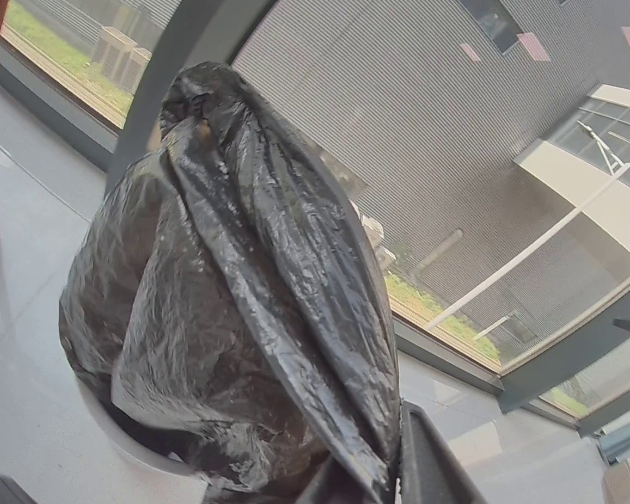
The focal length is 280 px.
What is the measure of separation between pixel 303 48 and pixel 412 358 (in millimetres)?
883

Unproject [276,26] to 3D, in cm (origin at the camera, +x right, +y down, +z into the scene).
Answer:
(-9.7, -43.7, 47.7)

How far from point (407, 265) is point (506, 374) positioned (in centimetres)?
78.9

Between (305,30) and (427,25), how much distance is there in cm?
24.2

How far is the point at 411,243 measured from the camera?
0.723 metres

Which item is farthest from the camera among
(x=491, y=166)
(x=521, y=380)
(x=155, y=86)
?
(x=521, y=380)

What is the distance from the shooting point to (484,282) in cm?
77.6

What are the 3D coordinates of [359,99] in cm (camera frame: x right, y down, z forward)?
(8.1, -31.8, 54.7)

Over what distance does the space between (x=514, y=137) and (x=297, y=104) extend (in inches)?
19.93

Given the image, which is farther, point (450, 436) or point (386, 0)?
point (450, 436)

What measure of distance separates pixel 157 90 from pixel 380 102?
418mm

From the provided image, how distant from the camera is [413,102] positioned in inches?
21.04

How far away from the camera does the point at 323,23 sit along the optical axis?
46.9cm

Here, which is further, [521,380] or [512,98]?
[521,380]

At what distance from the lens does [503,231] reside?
67.6cm

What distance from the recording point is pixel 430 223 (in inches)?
27.05

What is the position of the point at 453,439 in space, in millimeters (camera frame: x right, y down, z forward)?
(381, 556, 659)

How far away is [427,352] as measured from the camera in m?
0.817

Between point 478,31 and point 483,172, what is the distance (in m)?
0.326

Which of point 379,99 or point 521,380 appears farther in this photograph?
point 521,380

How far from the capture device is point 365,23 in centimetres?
45.9

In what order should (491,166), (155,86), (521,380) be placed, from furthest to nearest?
(521,380), (491,166), (155,86)

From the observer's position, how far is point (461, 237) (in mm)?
700
